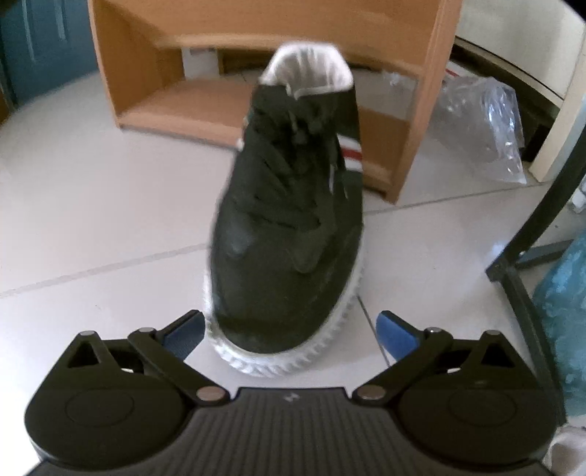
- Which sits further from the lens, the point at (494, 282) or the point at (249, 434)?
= point at (494, 282)
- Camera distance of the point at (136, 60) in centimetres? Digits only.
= 29.0
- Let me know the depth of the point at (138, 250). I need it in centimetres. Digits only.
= 20.1
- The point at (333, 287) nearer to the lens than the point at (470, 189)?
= Yes
